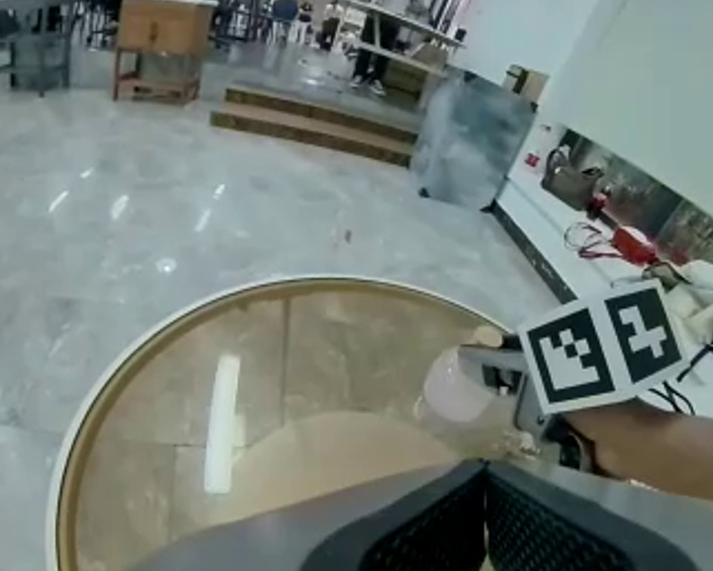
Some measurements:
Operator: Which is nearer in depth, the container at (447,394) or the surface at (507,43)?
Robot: The nearer one is the container at (447,394).
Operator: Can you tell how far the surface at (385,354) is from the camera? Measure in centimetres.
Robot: Looks like 55.0 cm.
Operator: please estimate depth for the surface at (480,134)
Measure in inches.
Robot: About 70.7 in from the camera.
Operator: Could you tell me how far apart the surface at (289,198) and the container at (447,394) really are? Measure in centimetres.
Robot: Close to 146.3 cm.
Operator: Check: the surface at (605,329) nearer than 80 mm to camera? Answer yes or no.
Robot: no
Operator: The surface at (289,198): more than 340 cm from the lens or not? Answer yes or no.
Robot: no
